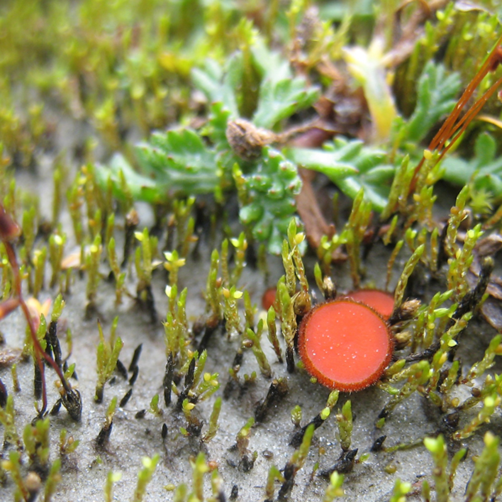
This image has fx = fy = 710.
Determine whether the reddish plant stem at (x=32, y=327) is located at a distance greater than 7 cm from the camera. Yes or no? no
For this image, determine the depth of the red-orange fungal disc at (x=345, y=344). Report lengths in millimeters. 49 mm
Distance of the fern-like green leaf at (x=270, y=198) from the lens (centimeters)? 5.6 cm
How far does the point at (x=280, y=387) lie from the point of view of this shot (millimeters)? 50 mm
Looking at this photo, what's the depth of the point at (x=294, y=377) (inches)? 2.0 in
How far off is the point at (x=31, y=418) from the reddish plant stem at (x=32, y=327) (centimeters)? 0.7 cm
